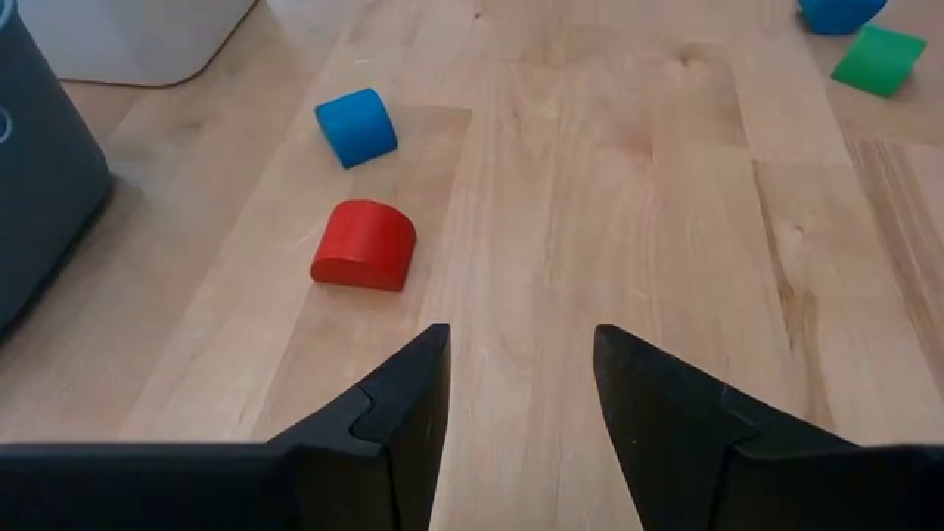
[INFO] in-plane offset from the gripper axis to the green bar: Right by 19.9 centimeters; up by 7.1 centimeters.
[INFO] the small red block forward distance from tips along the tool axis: 8.3 centimeters.
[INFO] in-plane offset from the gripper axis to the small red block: Left by 5.2 centimeters; up by 0.2 centimeters.
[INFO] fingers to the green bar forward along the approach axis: 17.5 centimeters.
